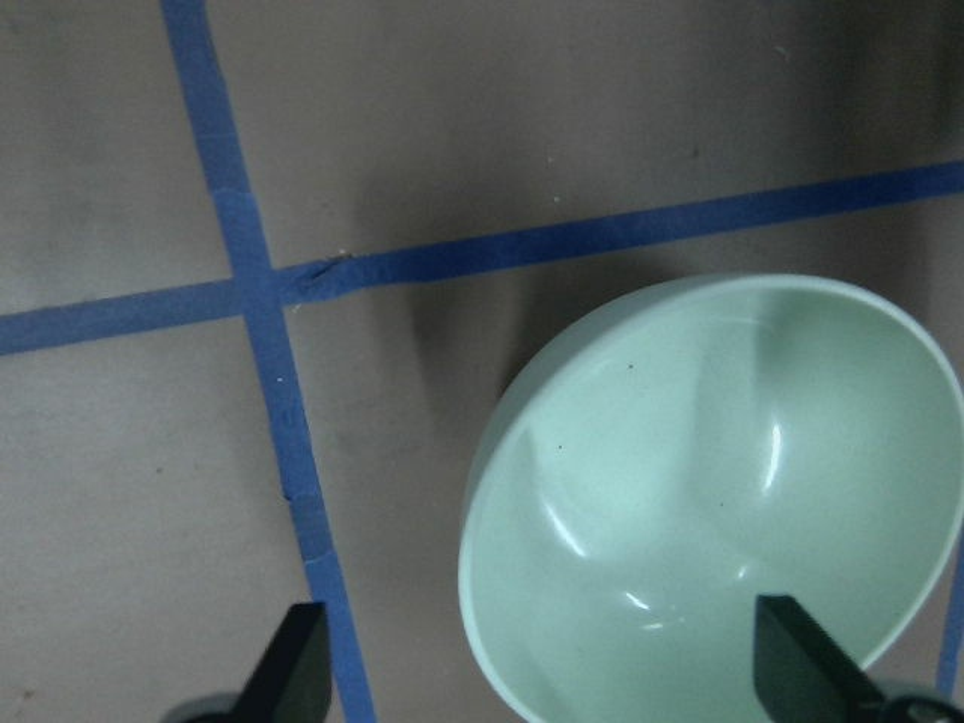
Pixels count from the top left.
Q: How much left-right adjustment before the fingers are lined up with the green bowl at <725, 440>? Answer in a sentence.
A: In the left-right direction, the green bowl at <725, 440> is displaced from the claw by 2.5 in to the right.
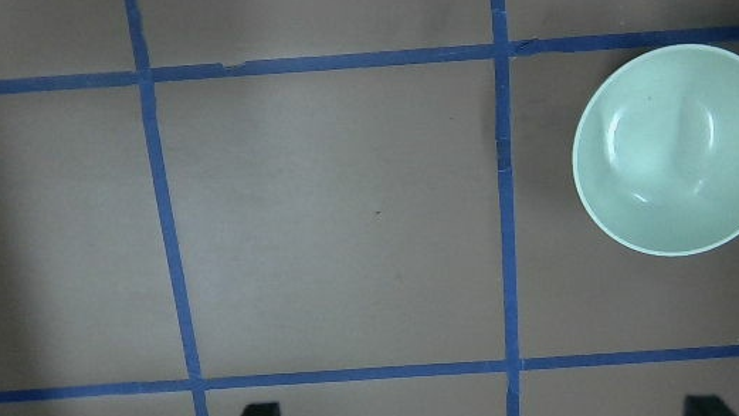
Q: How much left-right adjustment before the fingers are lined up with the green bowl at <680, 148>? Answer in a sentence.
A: In the left-right direction, the green bowl at <680, 148> is displaced from the claw by 6.4 in to the right.
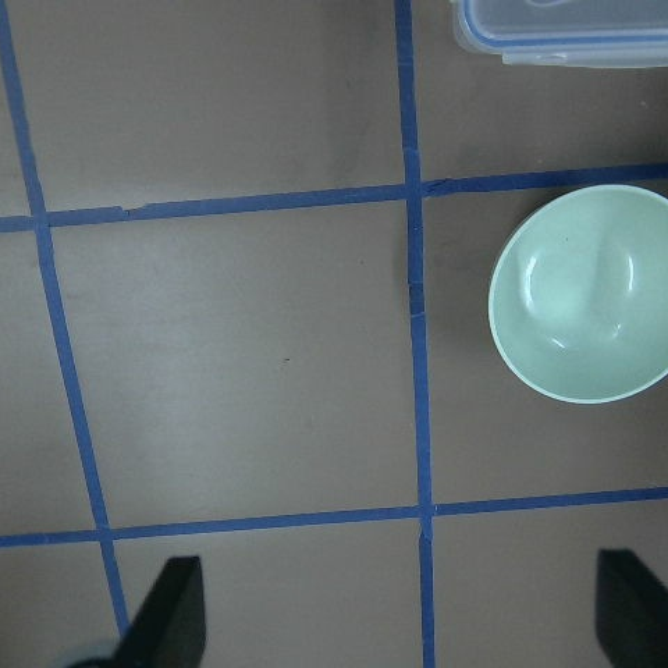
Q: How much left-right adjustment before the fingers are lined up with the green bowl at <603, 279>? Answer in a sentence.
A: In the left-right direction, the green bowl at <603, 279> is displaced from the claw by 6.3 in to the right.
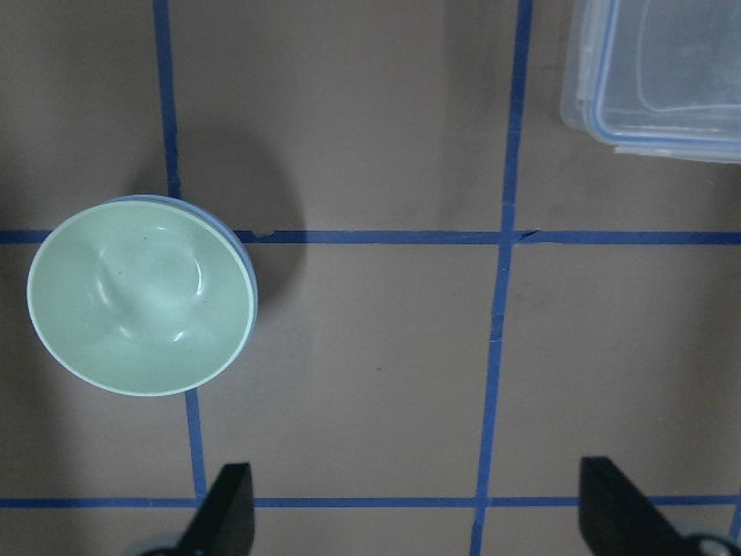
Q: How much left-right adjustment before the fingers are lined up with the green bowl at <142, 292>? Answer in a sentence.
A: In the left-right direction, the green bowl at <142, 292> is displaced from the claw by 7.2 in to the left.
